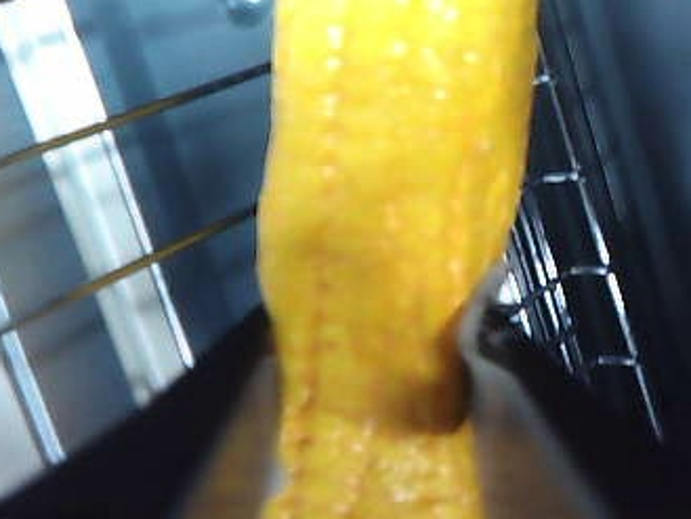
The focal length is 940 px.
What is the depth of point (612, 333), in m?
0.296
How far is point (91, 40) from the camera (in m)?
0.230
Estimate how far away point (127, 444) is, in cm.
9.0
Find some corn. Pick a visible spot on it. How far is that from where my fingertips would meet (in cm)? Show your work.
Where the fingertips would meet: pixel (377, 328), depth ≈ 13.4 cm
Corn: pixel (406, 45), depth ≈ 10.8 cm
Ahead = object depth - fingertip depth = 10.8 - 13.4 = -2.6 cm
Right of the fingertips ≈ 0.3 cm
Down from the fingertips ≈ -3.7 cm
Distance = √(ahead² + right² + down²) = √((-2.6)² + 0.3² + (-3.7)²) = 4.5 cm
